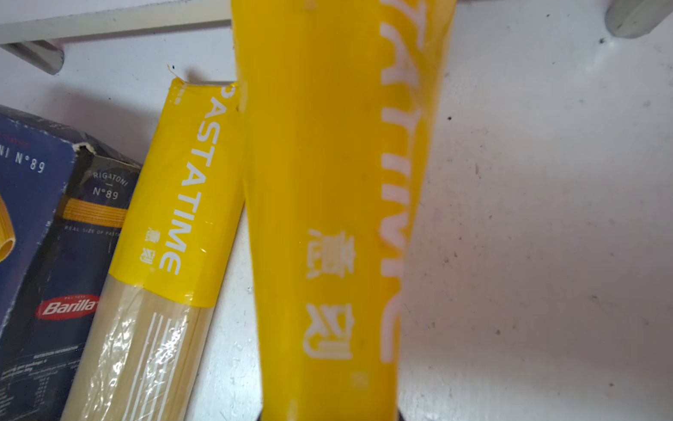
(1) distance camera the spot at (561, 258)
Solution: approx. 165 millimeters
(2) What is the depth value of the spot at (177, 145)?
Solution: approx. 193 millimeters
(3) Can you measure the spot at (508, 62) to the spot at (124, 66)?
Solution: approx. 307 millimeters
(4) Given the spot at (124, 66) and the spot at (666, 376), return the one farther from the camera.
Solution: the spot at (124, 66)
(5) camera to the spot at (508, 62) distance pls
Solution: approx. 187 millimeters
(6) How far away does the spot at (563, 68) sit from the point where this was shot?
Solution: approx. 180 millimeters
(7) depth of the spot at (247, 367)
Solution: approx. 191 millimeters
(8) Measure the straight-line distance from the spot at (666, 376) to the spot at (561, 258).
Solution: approx. 66 millimeters
